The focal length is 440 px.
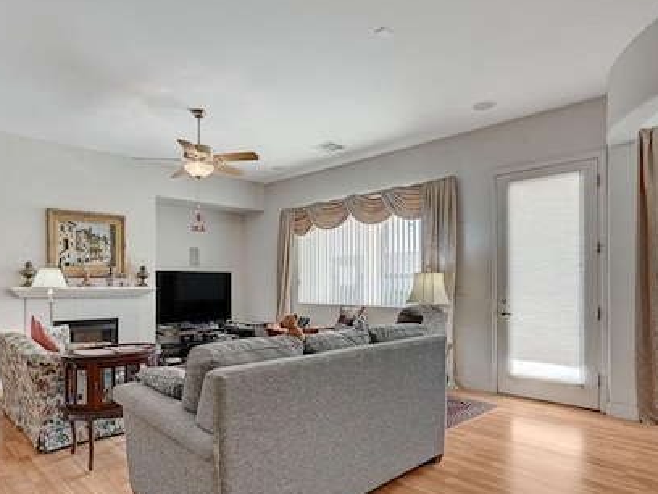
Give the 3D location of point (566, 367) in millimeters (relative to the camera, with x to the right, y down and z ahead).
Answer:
(2363, 1248, 4777)

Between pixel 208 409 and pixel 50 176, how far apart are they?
480cm

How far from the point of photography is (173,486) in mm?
1938

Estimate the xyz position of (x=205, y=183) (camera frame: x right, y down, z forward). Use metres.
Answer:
(-2.03, -1.01, 6.94)

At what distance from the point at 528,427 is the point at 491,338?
1317 millimetres

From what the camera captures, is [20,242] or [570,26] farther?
[20,242]

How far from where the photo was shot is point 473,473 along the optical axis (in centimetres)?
299

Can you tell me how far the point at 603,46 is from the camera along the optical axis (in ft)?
12.3

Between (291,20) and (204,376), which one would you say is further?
(291,20)

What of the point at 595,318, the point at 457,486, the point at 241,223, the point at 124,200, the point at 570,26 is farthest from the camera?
the point at 241,223

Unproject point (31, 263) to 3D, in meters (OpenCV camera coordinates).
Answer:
(-3.64, 0.20, 4.85)

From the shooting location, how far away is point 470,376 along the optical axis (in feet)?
17.6

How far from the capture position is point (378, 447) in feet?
8.41

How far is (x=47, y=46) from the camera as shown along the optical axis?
309cm

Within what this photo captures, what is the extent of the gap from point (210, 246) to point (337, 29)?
516cm

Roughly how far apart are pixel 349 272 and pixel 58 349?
4289mm

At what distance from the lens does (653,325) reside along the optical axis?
14.1 feet

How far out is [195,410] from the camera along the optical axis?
6.35ft

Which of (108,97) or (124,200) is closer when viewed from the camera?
(108,97)

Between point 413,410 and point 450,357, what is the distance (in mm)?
2758

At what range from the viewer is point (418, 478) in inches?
113

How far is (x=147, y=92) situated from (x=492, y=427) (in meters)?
4.32

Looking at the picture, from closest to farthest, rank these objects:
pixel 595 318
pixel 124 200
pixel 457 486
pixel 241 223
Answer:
pixel 457 486, pixel 595 318, pixel 124 200, pixel 241 223
